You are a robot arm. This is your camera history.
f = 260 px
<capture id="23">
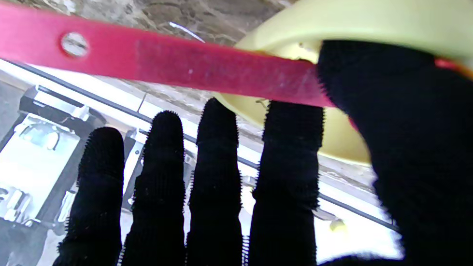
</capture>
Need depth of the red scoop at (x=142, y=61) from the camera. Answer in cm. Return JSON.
{"answer_cm": 7.8}
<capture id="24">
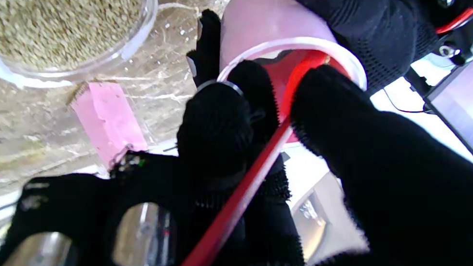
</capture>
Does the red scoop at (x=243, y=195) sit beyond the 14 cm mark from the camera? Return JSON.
{"answer": false}
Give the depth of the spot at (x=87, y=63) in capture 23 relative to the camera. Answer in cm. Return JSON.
{"answer_cm": 7.5}
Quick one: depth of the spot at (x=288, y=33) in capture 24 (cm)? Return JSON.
{"answer_cm": 12.6}
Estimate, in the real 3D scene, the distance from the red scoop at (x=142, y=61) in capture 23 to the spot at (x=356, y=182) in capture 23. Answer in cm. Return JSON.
{"answer_cm": 37.5}
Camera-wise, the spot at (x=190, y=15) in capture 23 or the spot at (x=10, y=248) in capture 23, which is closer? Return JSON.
{"answer": "spot at (x=190, y=15) in capture 23"}
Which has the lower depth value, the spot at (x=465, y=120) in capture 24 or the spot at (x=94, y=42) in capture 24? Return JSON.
{"answer": "spot at (x=94, y=42) in capture 24"}
